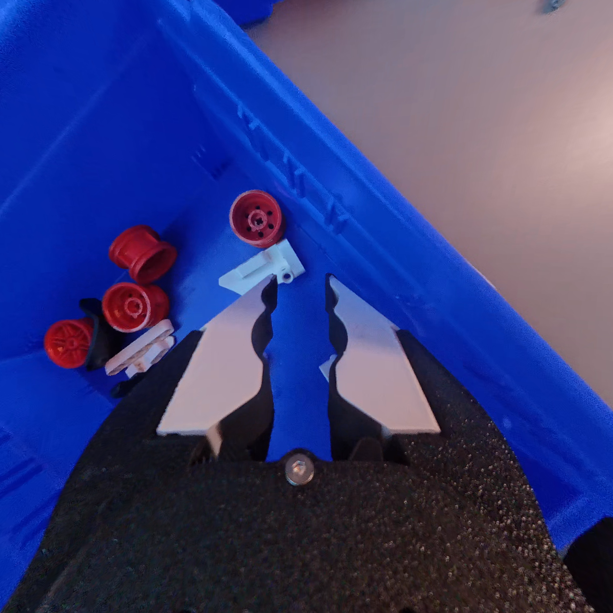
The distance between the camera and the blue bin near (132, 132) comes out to 11 centimetres.
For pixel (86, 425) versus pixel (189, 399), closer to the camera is pixel (189, 399).
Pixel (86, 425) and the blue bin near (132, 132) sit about 17 centimetres from each other.
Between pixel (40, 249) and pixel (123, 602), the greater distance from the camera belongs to pixel (40, 249).
